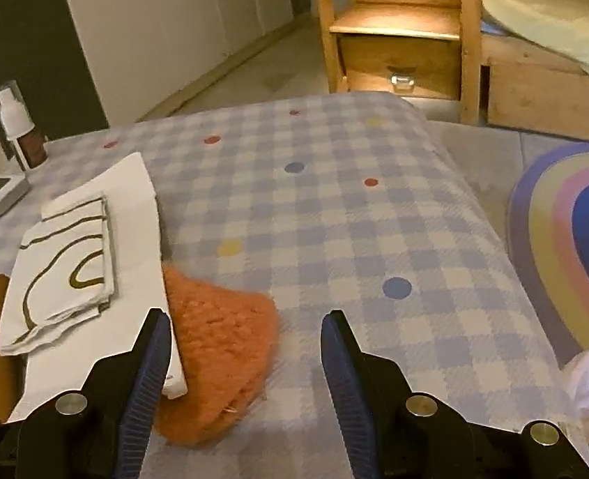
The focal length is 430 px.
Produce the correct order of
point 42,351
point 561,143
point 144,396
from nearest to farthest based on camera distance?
point 144,396 → point 42,351 → point 561,143

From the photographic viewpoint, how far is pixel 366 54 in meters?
1.332

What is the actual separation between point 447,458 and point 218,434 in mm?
118

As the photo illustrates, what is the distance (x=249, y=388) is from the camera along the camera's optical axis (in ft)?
0.542

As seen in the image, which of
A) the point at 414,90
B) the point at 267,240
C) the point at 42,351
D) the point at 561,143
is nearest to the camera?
the point at 42,351

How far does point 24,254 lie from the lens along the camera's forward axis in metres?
0.230

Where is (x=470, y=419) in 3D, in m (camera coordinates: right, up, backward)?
(0.072, -0.072, -0.152)

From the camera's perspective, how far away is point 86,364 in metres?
0.162

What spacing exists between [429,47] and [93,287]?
1328 millimetres

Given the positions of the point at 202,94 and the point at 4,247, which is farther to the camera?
the point at 202,94

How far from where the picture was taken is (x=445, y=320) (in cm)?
19.3

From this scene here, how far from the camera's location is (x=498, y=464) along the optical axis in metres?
0.070

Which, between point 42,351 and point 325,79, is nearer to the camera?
point 42,351

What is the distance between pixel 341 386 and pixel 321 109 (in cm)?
33.1

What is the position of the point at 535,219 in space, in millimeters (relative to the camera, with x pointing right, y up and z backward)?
(540, 38, -851)

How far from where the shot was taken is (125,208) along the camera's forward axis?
25.0 centimetres

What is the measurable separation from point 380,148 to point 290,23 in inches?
89.37

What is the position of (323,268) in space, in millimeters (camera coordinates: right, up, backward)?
(15, -16, -229)

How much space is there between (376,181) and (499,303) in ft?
0.404

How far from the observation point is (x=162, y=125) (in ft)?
1.347

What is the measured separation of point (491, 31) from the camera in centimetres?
101.3

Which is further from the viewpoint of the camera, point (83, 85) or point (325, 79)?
point (325, 79)

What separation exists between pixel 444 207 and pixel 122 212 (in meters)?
0.201
